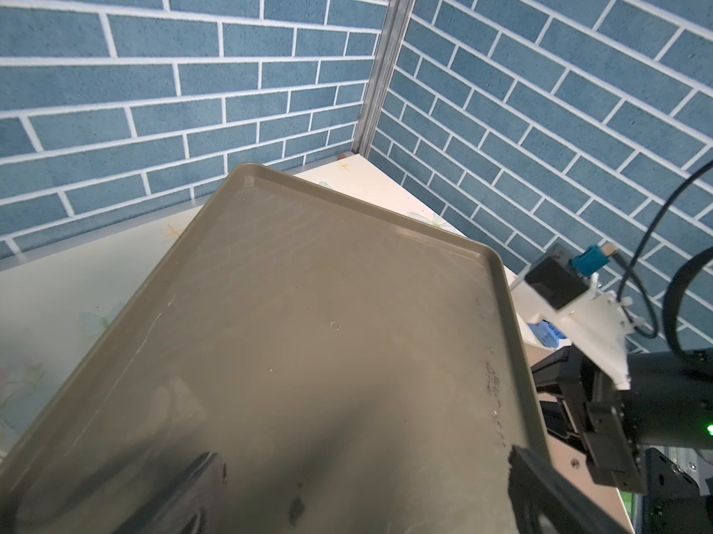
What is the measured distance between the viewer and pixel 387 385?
0.132 m

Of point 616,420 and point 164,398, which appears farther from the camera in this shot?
point 616,420

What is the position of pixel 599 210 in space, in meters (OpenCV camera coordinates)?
(0.424, -0.090, 0.512)

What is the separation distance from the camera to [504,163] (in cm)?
57.8

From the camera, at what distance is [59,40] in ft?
0.970

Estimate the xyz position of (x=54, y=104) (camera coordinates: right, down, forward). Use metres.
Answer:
(-0.298, -0.151, 0.316)

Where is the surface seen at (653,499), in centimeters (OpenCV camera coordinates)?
(37.9, 27.6, 34.9)

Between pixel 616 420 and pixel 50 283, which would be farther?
pixel 50 283

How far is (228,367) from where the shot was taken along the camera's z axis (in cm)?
12.0

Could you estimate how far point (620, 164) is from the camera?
47.3 cm

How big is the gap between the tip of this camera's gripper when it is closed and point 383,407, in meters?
0.036

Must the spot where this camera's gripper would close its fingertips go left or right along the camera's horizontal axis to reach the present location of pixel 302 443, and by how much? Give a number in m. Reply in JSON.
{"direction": "left", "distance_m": 0.024}

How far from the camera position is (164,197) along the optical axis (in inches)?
18.07

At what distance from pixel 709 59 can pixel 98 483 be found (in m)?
0.681

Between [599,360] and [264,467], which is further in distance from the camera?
[599,360]

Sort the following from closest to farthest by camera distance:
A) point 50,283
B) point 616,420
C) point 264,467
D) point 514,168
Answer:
point 264,467, point 616,420, point 50,283, point 514,168

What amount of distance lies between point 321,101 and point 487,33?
30.6 cm

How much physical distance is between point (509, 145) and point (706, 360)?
47.4 centimetres

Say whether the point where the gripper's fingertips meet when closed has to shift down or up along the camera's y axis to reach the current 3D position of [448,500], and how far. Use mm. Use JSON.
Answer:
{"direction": "down", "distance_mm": 30}

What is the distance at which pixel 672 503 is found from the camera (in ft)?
1.115

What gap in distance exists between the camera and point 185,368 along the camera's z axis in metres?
0.116

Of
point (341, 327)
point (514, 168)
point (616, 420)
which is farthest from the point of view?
point (514, 168)

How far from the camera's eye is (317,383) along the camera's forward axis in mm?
126

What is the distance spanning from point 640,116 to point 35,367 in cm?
79.4

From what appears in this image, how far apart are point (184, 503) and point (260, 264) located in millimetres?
102

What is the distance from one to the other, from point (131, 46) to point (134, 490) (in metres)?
0.408

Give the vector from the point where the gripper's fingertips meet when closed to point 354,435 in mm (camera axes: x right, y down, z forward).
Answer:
(-4, 8, 26)
